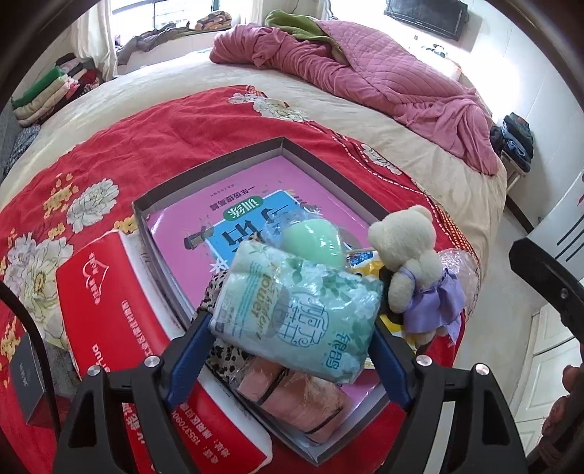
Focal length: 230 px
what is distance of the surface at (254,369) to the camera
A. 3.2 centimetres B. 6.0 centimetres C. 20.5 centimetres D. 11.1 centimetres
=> D
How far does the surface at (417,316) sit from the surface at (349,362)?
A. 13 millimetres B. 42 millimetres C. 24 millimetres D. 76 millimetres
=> D
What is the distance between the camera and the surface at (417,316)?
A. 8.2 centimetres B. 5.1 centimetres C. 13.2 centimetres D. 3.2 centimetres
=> C
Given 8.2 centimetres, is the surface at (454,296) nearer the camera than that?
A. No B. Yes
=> A
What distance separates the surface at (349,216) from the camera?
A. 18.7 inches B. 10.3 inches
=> B
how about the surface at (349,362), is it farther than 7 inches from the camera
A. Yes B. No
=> B
